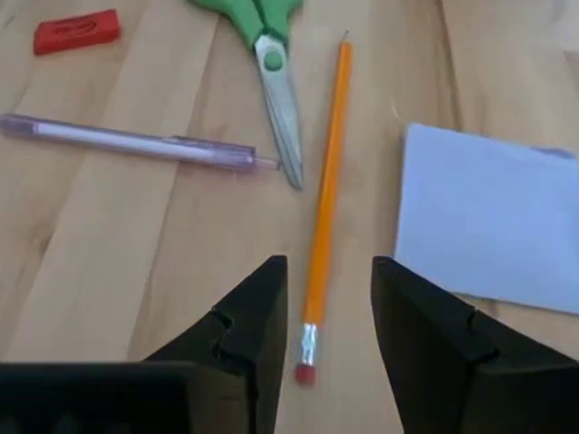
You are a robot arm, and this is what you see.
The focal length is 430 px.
From which side should air be blown at the red eraser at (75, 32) to move it toward the photo's middle, left or right? Answer: left
If a robot asked for the item further left, in the camera's view, chose wrongly, which did it take, the red eraser or the green-handled scissors? Answer: the green-handled scissors
